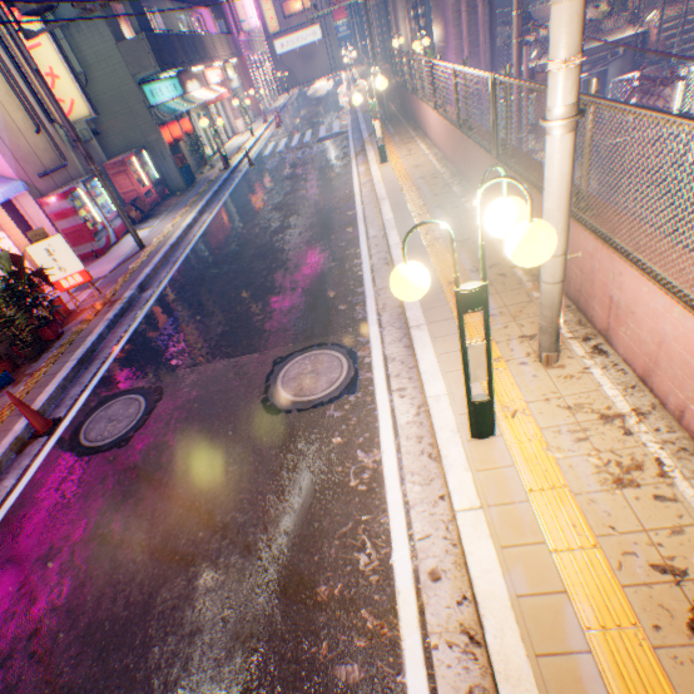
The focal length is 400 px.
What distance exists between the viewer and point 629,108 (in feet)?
10.4

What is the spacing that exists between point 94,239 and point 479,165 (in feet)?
38.4

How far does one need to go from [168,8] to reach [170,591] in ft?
91.0

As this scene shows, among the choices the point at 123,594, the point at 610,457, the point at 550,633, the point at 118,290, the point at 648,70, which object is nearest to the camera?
the point at 550,633

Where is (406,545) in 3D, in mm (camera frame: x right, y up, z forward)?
(514, -1734, 3467)

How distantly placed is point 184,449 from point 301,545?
2279 mm

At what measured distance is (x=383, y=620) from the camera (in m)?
3.06

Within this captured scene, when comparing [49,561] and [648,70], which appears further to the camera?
[648,70]

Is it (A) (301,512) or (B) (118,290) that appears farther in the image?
(B) (118,290)

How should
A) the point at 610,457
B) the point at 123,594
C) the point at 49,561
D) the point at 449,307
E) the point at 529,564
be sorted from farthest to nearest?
the point at 449,307
the point at 49,561
the point at 123,594
the point at 610,457
the point at 529,564

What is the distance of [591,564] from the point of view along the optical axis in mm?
2847

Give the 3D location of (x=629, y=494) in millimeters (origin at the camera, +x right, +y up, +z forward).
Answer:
(2180, -1144, 3164)

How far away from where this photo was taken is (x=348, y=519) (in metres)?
3.79

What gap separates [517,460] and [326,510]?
73.1 inches

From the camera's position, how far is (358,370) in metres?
5.48

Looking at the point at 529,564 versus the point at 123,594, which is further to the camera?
the point at 123,594

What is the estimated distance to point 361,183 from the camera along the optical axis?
40.1 feet

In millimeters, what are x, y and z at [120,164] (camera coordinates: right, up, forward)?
(-8780, 7044, 15390)

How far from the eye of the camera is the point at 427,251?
7.20 m

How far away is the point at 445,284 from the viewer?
620cm

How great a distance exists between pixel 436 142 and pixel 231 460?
35.3 ft

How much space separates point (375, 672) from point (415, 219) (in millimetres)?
7584

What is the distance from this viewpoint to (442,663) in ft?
9.05
